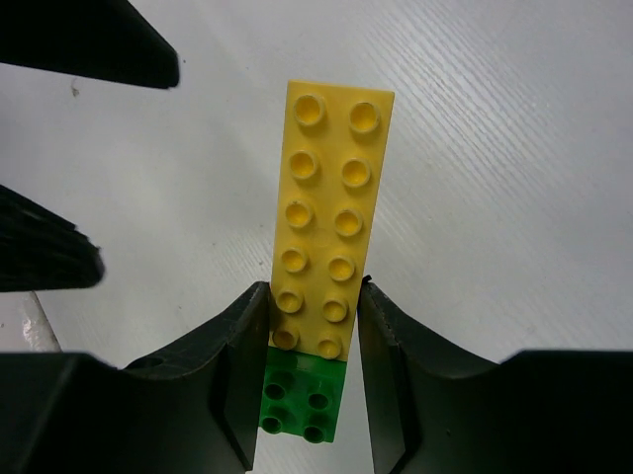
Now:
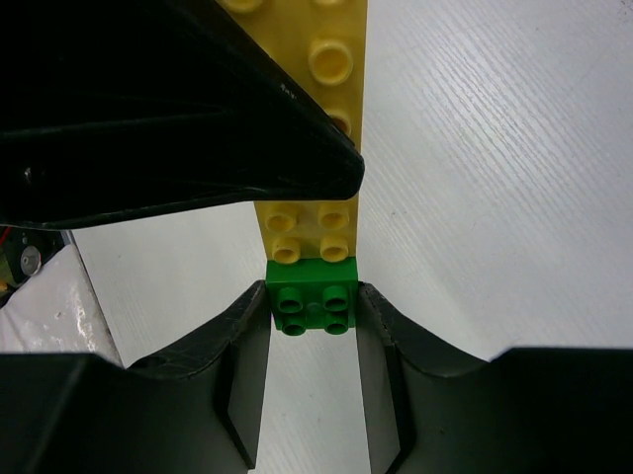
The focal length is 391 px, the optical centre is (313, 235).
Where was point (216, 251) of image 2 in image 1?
[156, 243]
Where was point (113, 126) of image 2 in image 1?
moved
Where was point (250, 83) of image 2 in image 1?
moved
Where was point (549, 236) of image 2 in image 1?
[483, 193]
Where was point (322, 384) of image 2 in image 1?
hidden
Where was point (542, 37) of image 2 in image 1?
out of view
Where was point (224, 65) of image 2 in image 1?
moved
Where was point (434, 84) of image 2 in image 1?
[360, 49]
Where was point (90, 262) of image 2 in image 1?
hidden
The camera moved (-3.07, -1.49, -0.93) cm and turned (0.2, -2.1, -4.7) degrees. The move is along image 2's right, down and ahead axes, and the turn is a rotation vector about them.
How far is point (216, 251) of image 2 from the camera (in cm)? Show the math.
Match in image 1: (156, 243)
Lens distortion: small
Corrected for the turn = (156, 243) rotated by (-0.2, 2.1, 4.7) degrees = (172, 232)
Shift in x = 172 - 216 = -44 px
Pixels from centre = 172 - 313 = -141 px
Depth = (focal length * move right - pixels from centre * move ahead) / shift = (391 * (-3.07) - (-141) * (-0.93)) / (-44) = (-1200.37 - 131.13) / (-44) = -1331.5 / (-44) = 30.3 cm
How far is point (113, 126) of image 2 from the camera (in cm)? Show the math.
Match in image 1: it moved, so can't triangulate
Depth ≈ 7.4 cm
